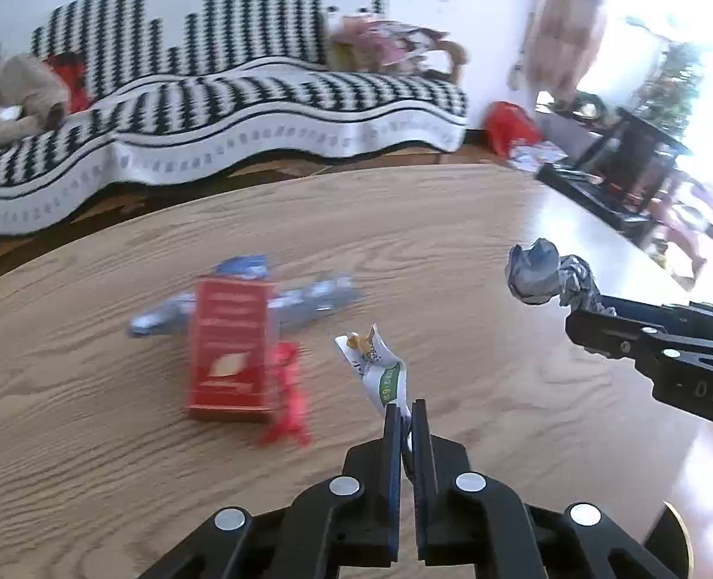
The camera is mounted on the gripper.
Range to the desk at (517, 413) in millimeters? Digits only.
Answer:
236
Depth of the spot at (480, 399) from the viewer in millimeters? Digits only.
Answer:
245
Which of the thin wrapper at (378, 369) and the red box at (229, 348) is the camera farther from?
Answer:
red box
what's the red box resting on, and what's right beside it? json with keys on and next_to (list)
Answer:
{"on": "wooden table", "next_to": ["clear and blue crumpled plastic", "twisted red wrapper-like piece"]}
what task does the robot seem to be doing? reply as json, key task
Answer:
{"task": "picking up crumpled wrappers and scraps from the table"}
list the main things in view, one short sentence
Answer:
There's a wooden table with a red box and crumpled wrappers, two black grippers, a sofa with a black and white cover, and a dark chair.
